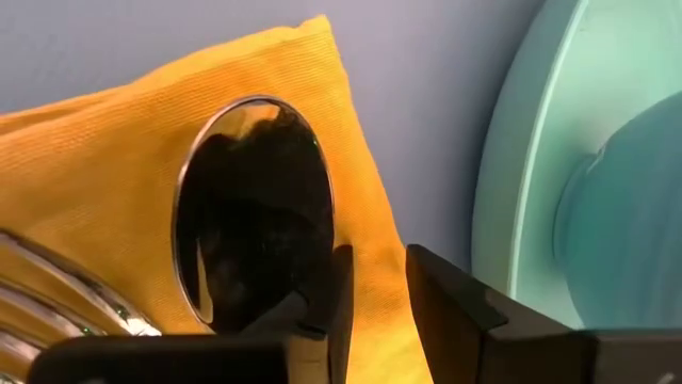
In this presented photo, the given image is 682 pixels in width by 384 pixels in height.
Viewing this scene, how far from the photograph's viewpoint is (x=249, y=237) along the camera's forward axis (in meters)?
0.093

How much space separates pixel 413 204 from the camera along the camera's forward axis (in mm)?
133

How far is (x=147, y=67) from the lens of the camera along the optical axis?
0.266ft

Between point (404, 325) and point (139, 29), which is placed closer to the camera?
point (139, 29)

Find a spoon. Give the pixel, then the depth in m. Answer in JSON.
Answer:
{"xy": [256, 213], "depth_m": 0.093}

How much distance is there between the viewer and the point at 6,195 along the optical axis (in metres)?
0.068

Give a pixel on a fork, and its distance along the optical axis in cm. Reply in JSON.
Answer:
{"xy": [48, 313], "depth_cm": 7.4}

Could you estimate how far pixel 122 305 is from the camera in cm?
8.2

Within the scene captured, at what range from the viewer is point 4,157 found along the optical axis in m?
0.066

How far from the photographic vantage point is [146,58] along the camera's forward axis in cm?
8.1

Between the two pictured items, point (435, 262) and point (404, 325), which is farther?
point (404, 325)

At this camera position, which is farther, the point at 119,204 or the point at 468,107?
the point at 468,107

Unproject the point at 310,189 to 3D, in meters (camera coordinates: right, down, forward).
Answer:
(-0.010, -0.002, 0.101)

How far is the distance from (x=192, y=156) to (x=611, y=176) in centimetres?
15.8

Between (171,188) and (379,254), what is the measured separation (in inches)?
2.65

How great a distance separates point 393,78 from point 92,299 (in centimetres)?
10.6

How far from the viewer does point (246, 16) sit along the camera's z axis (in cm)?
9.0

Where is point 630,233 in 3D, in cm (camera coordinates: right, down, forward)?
(10.7, 1.4, 12.7)

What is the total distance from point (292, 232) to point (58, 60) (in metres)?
0.066
